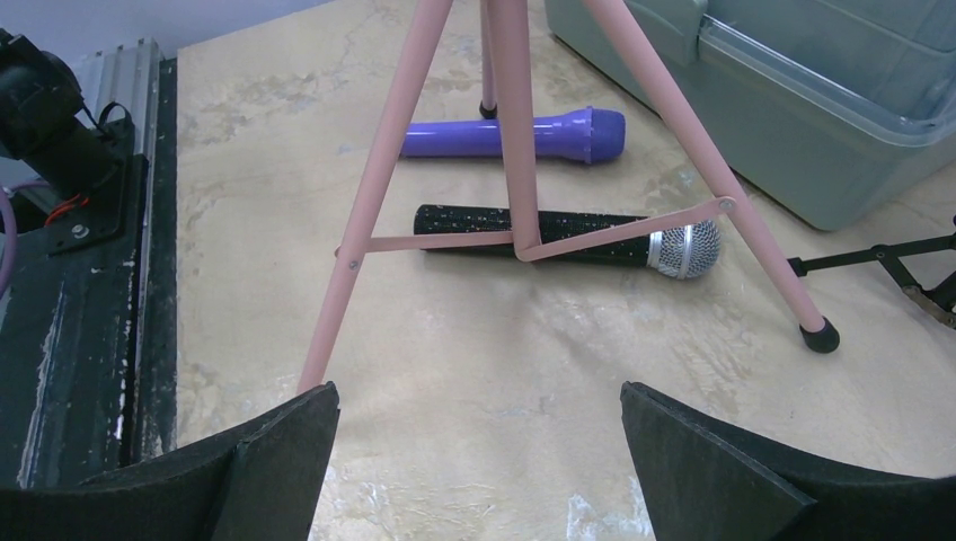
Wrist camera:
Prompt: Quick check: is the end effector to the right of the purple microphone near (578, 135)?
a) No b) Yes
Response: a

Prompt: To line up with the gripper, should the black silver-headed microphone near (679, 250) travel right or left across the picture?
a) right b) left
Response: b

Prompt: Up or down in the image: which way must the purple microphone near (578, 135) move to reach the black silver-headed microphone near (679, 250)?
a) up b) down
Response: b

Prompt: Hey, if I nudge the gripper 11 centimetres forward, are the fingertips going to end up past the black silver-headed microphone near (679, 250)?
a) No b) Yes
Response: a

